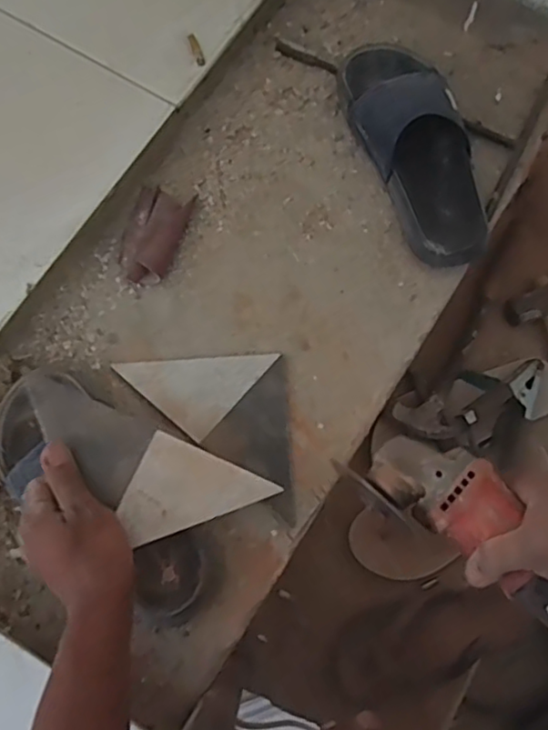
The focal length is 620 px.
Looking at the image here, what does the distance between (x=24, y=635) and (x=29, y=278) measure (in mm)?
324

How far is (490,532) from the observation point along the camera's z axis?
1.493 ft

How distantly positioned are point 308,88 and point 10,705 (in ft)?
2.213

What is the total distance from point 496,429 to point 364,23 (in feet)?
1.741

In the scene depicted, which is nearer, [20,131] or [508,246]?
[20,131]

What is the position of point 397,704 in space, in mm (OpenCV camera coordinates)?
(142, 389, 704)

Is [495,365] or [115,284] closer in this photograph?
[115,284]

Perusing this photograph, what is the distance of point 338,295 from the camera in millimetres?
661

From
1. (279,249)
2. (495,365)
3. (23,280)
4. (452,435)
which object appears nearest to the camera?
(23,280)

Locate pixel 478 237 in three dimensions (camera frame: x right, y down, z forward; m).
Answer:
(0.218, -0.136, 0.648)

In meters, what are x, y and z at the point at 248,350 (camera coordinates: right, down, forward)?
(-0.025, -0.015, 0.651)

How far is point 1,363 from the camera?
0.607 metres

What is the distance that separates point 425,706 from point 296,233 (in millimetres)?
565

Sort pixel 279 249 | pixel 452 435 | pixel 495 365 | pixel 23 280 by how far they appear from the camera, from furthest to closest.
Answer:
pixel 495 365 → pixel 452 435 → pixel 279 249 → pixel 23 280

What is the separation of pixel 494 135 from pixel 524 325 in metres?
0.272

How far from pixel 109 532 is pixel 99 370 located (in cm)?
19.8

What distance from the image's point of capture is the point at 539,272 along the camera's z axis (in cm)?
91.1

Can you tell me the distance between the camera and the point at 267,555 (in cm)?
59.0

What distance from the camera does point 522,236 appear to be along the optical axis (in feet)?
2.894

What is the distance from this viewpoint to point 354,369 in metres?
0.633

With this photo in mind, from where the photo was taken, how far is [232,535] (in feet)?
1.960

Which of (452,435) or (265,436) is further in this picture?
(452,435)

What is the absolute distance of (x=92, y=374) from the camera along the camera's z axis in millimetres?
642
